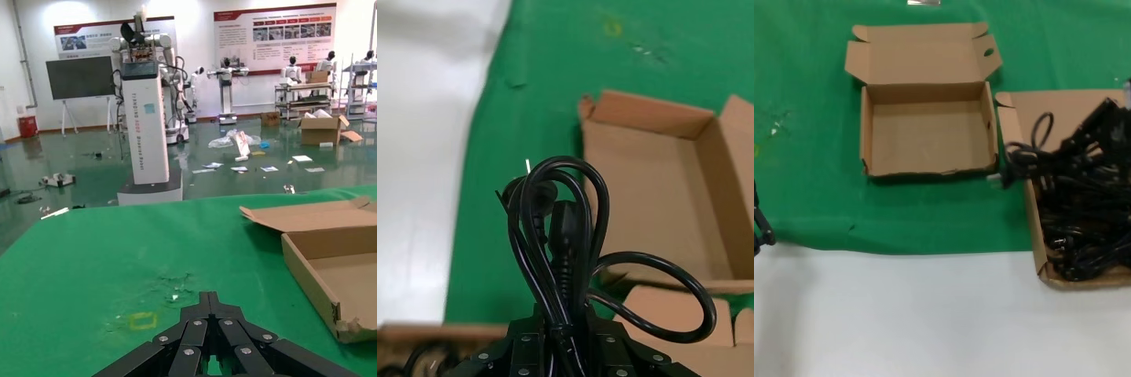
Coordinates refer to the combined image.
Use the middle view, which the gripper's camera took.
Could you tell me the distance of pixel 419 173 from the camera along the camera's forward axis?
40.3 cm

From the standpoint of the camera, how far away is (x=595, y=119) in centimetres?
51.2

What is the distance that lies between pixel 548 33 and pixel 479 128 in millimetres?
243

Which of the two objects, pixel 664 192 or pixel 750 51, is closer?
pixel 664 192

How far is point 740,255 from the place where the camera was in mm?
456

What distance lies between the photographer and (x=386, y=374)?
28.1 cm

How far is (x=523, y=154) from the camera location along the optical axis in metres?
0.456

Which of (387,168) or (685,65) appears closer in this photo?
(387,168)

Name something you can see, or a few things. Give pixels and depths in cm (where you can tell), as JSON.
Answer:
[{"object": "empty box", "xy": [656, 195], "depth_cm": 48.9}, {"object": "held cord", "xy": [556, 230]}]

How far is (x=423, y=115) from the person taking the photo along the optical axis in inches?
17.44

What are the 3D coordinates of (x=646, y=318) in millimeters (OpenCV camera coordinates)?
(76, 124, 346)

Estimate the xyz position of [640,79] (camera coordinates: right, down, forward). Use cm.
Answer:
(12.2, -17.9, 60.2)

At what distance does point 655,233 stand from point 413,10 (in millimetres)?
483

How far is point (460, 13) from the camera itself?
558mm

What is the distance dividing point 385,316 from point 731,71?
694 millimetres

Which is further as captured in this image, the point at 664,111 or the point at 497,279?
the point at 664,111

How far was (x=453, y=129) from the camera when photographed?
0.447m

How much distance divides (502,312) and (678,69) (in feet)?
1.696
